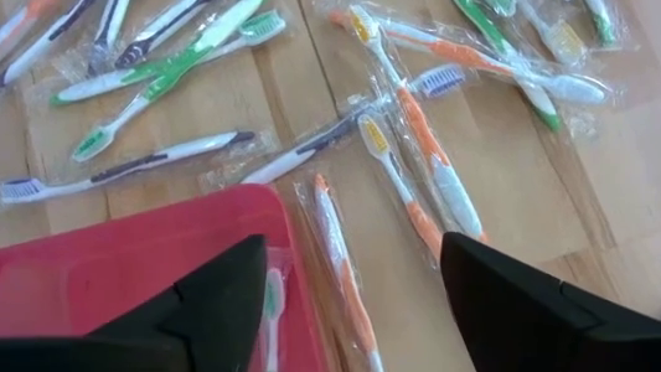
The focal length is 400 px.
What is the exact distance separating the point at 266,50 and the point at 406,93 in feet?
0.347

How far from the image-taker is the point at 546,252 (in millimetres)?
259

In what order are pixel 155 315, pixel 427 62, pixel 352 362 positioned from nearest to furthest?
pixel 155 315
pixel 352 362
pixel 427 62

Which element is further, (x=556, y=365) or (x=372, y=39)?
(x=372, y=39)

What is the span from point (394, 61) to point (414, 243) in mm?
125

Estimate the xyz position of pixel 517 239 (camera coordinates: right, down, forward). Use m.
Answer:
(0.121, 0.035, 0.262)

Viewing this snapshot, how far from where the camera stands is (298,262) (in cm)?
26.6

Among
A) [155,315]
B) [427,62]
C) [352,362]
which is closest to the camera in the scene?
[155,315]

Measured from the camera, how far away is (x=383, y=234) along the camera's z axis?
10.54 inches

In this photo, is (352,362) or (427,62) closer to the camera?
(352,362)

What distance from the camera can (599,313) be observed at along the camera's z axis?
0.211 ft

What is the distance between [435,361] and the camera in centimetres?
25.5

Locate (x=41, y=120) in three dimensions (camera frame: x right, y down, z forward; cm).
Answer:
(-21.5, -4.9, 29.4)

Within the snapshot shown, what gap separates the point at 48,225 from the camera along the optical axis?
0.929ft

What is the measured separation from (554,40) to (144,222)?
0.998 feet

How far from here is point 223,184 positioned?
27.7cm

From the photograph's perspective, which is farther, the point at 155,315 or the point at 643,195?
the point at 643,195

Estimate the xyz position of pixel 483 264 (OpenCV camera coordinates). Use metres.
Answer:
(0.032, 0.017, 0.085)

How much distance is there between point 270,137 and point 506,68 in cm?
16.0

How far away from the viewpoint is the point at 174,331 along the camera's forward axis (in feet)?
0.191

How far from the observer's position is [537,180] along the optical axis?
266mm

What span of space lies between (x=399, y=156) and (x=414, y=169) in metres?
0.013

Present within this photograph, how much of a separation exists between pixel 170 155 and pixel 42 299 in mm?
134
